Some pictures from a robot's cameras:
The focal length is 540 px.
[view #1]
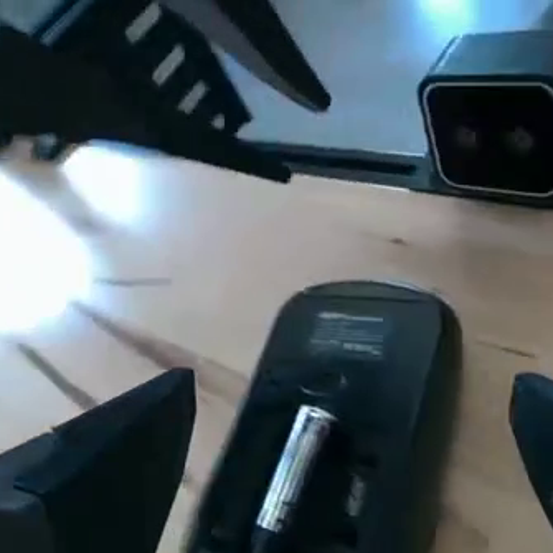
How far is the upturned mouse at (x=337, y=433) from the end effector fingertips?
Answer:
About 0.036 meters
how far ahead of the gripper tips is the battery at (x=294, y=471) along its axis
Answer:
About 0.015 meters
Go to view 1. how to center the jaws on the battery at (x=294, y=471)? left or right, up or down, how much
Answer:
Left by 0.014 meters and down by 0.031 meters
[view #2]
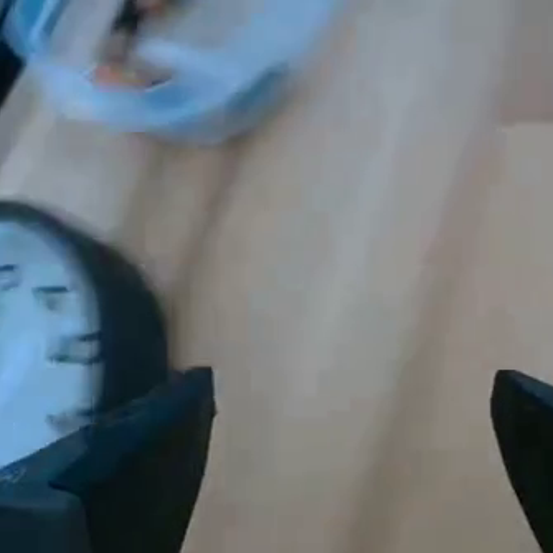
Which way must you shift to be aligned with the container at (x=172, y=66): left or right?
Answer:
Left
